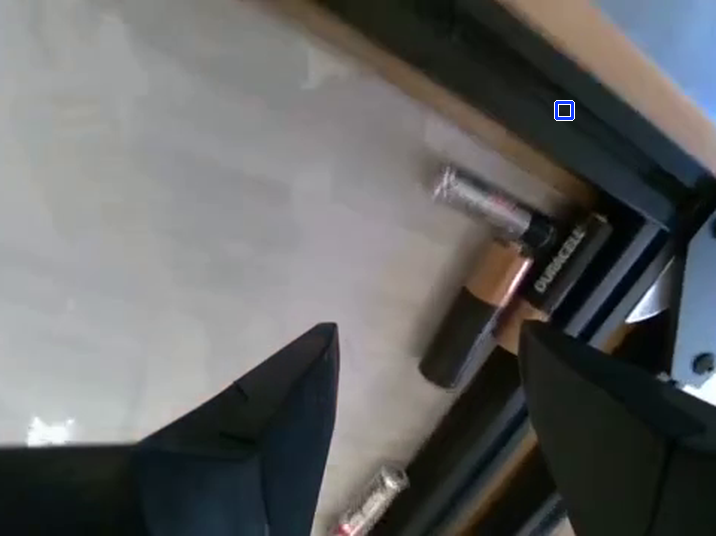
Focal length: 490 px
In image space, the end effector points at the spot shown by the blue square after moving up.
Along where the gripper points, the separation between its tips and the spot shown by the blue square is 0.03 meters.
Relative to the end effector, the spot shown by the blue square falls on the right.
